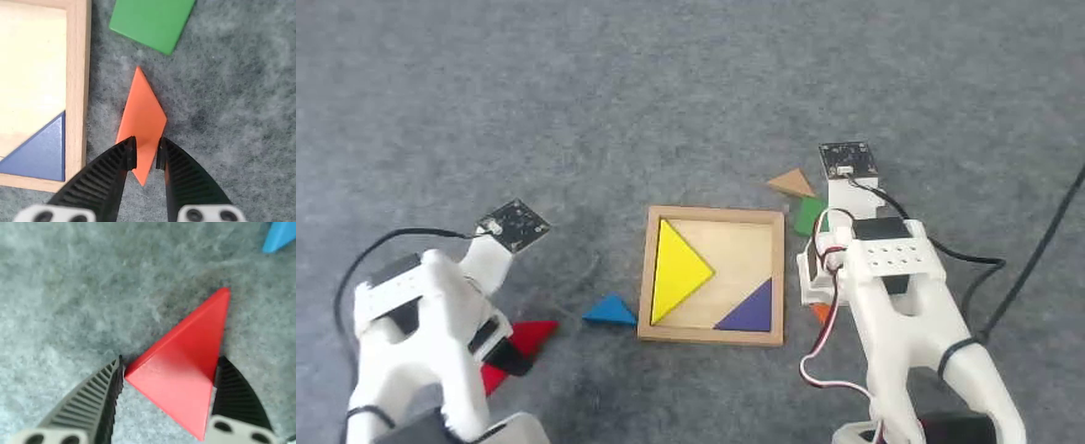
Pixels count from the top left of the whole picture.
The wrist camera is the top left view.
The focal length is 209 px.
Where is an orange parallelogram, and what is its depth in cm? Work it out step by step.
Location: (143, 115)
Edge pixels: (121, 120), (162, 132)
Apparent span = √((162 − 121)² + (132 − 120)²) = 43 px
Physical span ≈ 2.6 cm
Depth = focal length × physical span / apparent span = 209 × 2.6 / 43 = 12.6 cm
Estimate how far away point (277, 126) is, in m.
0.133
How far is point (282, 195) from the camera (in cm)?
15.0
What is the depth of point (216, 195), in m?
0.082
